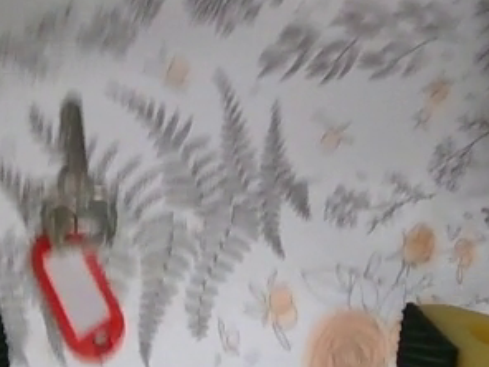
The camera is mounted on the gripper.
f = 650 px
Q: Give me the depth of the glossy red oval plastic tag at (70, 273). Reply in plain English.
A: It's about 0.221 metres away.
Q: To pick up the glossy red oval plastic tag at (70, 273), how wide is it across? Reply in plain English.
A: 0.021 metres, roughly.
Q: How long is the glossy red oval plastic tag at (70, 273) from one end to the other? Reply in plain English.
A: 0.043 metres, roughly.
